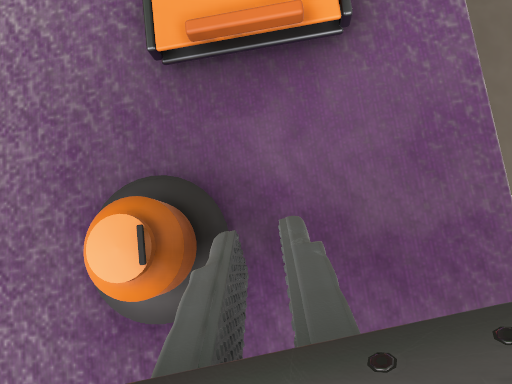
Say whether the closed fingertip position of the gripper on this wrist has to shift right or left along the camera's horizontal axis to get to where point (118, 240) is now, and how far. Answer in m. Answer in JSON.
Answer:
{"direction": "left", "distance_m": 0.066}

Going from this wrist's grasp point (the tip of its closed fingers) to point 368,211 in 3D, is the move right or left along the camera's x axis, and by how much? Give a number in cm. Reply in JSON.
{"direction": "right", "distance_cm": 6.0}

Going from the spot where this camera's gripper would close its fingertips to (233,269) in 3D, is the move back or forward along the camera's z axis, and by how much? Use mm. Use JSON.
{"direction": "back", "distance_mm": 38}

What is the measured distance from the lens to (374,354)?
65 millimetres

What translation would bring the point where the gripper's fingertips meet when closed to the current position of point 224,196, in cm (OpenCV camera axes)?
(-2.2, -2.4, 4.0)

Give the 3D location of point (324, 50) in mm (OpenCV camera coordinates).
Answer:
(41, -86, 230)

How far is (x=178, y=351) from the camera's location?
9.8 centimetres

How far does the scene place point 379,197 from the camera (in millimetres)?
214

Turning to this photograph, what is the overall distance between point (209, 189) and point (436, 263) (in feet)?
0.436

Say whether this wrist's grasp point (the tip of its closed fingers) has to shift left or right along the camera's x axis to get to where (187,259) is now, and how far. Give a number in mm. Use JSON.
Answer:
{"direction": "left", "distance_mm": 38}

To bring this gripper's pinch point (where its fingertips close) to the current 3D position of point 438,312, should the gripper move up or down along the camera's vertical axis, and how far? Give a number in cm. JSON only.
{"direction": "down", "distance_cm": 3.8}

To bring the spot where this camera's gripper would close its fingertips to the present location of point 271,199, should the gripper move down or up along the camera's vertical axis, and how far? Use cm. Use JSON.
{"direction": "up", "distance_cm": 2.2}

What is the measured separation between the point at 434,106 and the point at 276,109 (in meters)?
0.091

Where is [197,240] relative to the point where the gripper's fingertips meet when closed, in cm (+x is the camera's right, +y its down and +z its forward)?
(-3.6, 0.0, 2.5)

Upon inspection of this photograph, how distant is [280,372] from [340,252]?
15.2cm

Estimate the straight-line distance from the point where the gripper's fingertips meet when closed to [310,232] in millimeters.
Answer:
42

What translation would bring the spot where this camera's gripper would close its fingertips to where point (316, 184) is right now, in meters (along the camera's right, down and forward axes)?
(0.031, -0.031, 0.035)

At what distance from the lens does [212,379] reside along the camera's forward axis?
0.069 meters

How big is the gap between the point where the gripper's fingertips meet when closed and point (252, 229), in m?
0.036

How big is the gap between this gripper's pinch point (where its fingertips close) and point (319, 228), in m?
0.045
